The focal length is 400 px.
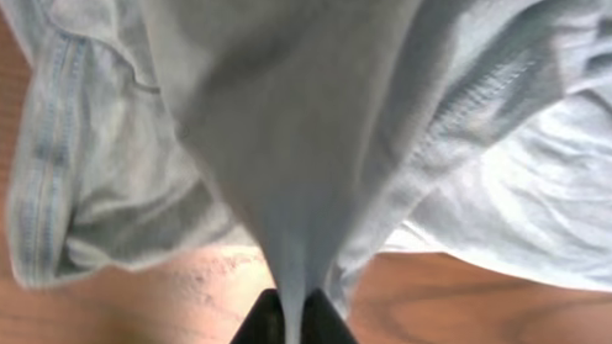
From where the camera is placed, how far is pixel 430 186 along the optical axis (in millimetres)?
193

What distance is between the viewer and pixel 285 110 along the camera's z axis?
166 mm

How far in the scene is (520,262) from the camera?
0.22 metres

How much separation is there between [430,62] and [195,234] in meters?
0.13

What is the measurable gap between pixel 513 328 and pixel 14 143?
0.30 m

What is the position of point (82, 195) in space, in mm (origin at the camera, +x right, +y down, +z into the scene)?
(-100, 10, 175)

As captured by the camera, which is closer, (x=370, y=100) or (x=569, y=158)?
(x=370, y=100)

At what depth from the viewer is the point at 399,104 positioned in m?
0.17

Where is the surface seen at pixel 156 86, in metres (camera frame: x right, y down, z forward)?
(-0.060, -0.034, 0.158)

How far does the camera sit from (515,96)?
0.577 feet

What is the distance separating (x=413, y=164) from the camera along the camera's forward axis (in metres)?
0.19

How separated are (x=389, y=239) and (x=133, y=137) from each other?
13.2 centimetres

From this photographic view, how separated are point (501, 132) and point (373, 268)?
0.315ft

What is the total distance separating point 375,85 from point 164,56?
0.08 m

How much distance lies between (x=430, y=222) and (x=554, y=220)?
7.0 cm

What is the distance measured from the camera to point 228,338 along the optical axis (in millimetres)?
242

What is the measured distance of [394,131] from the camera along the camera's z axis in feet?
0.58

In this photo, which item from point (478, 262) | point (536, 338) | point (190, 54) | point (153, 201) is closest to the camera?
point (190, 54)

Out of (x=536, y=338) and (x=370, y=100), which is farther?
(x=536, y=338)

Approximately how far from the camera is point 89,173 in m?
0.17

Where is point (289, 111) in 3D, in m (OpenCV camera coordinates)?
(-0.007, -0.025, 0.166)

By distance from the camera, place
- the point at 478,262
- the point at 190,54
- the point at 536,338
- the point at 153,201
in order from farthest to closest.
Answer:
the point at 536,338 → the point at 478,262 → the point at 153,201 → the point at 190,54
